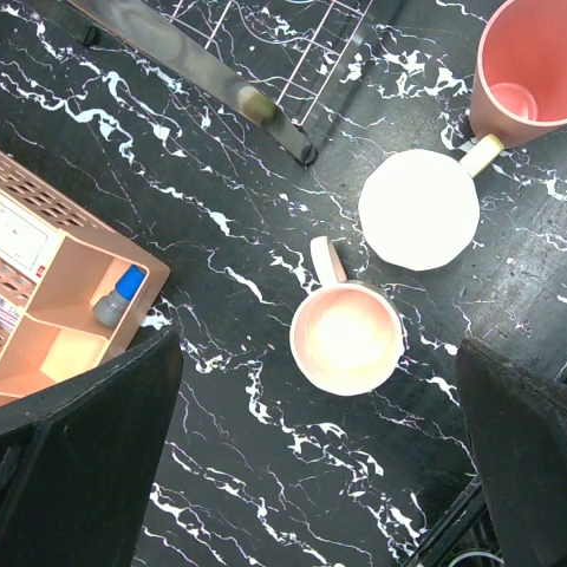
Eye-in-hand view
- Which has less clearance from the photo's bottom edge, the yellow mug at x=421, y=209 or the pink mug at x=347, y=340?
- The pink mug
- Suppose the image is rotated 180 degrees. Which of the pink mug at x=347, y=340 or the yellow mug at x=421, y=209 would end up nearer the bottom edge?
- The yellow mug
